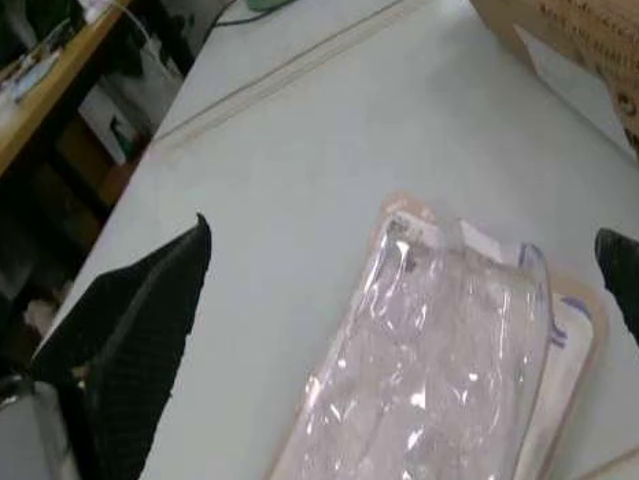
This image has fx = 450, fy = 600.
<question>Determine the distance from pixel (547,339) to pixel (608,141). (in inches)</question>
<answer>3.6in</answer>
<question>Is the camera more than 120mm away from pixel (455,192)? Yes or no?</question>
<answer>yes</answer>
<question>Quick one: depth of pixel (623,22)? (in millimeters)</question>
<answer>146mm</answer>
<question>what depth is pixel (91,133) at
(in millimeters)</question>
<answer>2890mm</answer>
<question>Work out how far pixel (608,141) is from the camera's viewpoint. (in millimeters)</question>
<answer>204mm</answer>
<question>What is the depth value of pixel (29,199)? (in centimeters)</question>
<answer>111.9cm</answer>
